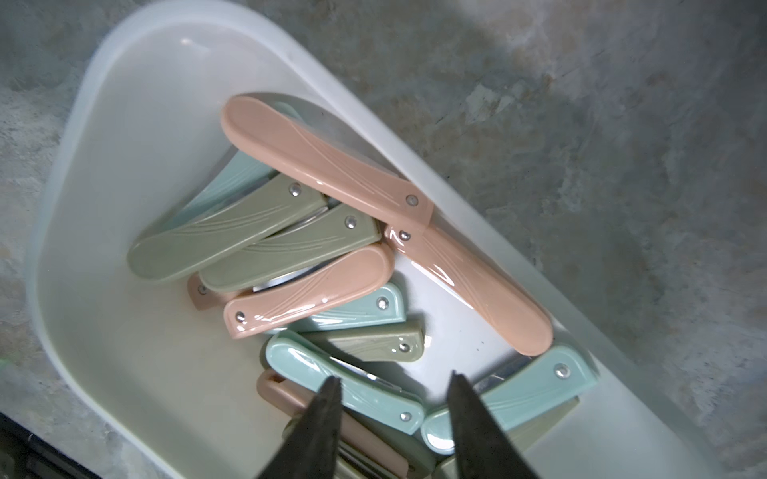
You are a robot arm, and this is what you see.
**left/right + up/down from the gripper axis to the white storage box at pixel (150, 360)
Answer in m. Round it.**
It's 0.13 meters left and 0.03 meters down in the gripper's frame.

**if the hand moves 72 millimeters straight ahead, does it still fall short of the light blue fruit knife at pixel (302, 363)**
no

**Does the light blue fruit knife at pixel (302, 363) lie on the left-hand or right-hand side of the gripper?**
Going by the photo, left.

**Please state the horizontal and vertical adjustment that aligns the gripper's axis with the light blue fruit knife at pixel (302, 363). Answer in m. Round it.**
You'd move 0.05 meters left and 0.04 meters down.

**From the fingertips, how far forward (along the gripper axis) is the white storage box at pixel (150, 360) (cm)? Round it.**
About 4 centimeters along the axis.

